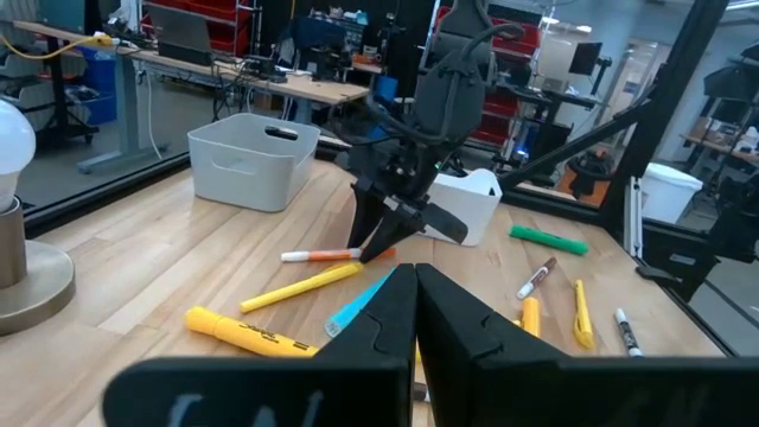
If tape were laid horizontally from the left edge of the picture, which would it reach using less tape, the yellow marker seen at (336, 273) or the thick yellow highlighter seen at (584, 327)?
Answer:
The yellow marker.
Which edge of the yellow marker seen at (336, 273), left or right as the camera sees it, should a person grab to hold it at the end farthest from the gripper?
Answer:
Left.
